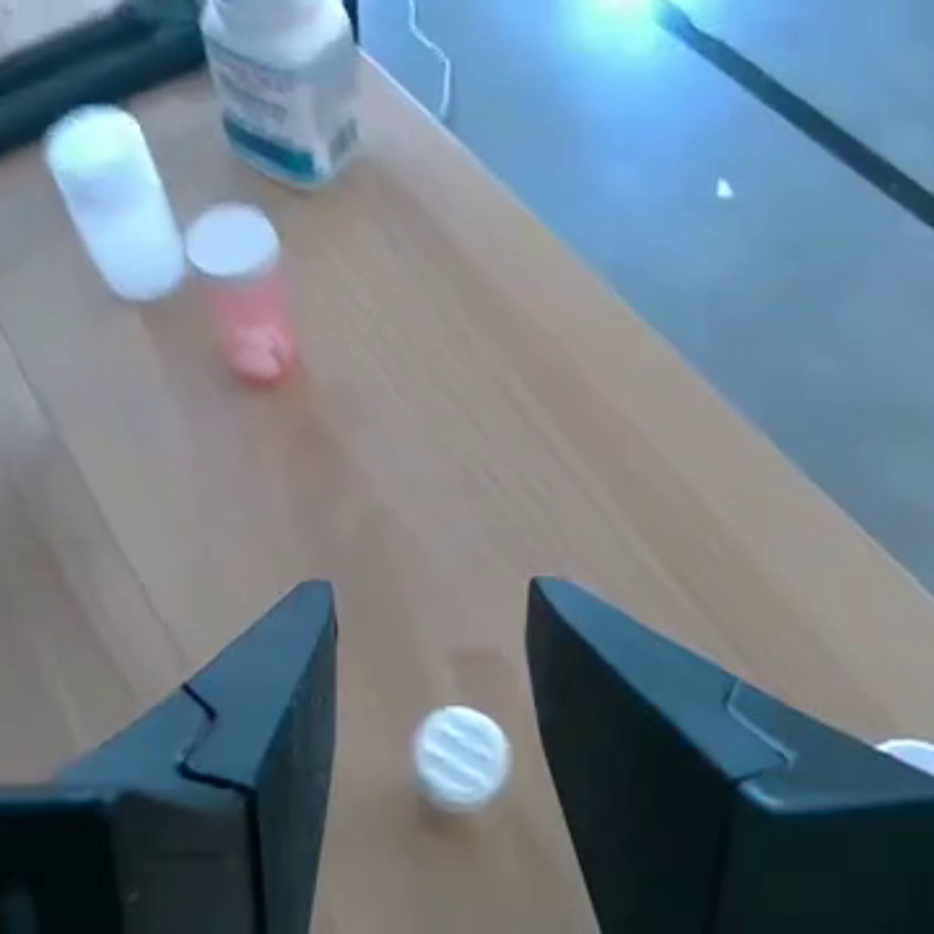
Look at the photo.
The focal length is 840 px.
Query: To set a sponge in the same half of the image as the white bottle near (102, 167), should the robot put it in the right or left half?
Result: left
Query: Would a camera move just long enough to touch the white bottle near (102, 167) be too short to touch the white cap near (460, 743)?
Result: no
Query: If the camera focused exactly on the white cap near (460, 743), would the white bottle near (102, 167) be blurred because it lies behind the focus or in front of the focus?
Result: behind the focus
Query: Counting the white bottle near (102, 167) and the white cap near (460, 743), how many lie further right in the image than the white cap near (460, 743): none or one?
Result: none
